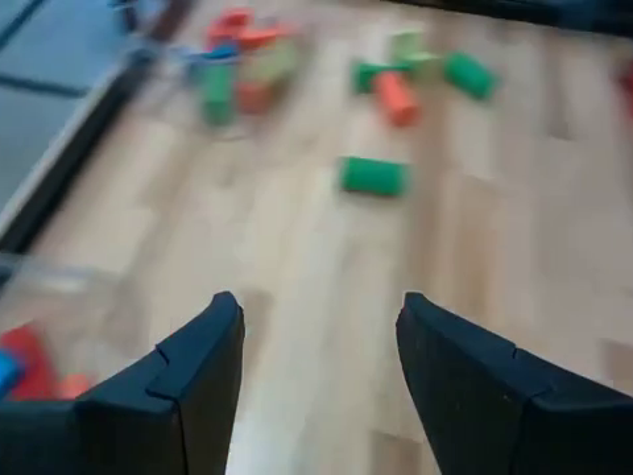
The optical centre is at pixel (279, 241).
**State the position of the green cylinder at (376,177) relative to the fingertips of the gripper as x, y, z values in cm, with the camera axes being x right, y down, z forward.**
(8.0, -7.9, 28.8)

